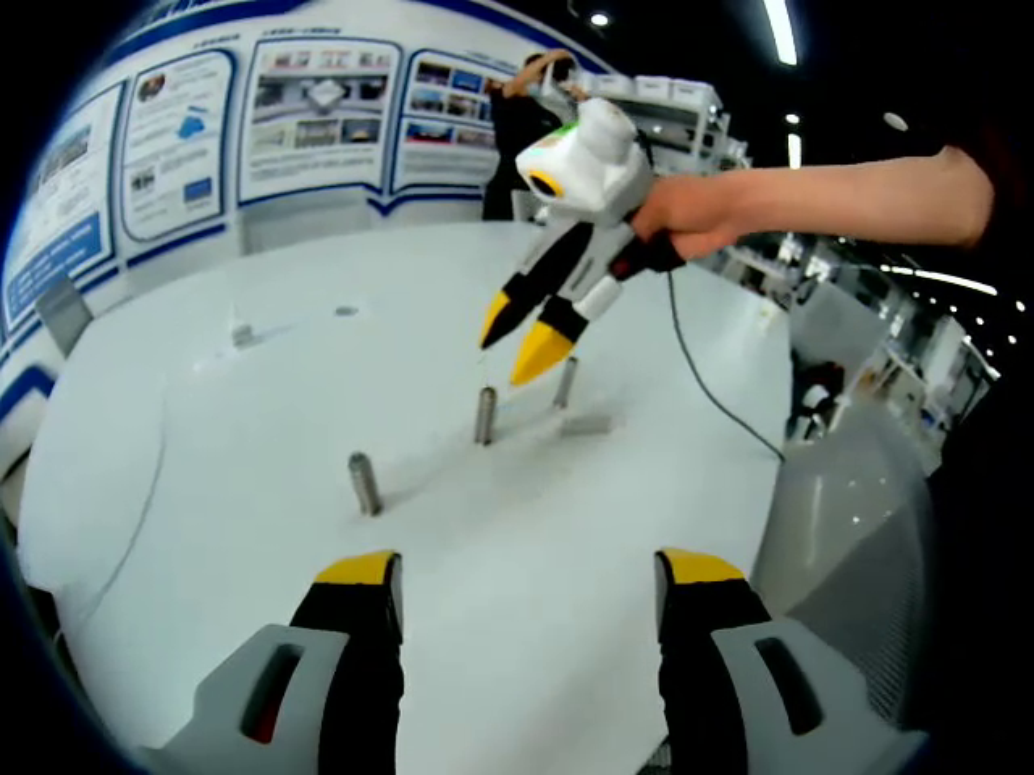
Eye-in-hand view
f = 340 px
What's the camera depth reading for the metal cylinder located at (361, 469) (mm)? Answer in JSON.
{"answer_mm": 195}
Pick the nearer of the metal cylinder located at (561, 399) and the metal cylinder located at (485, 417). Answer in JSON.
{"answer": "metal cylinder located at (485, 417)"}
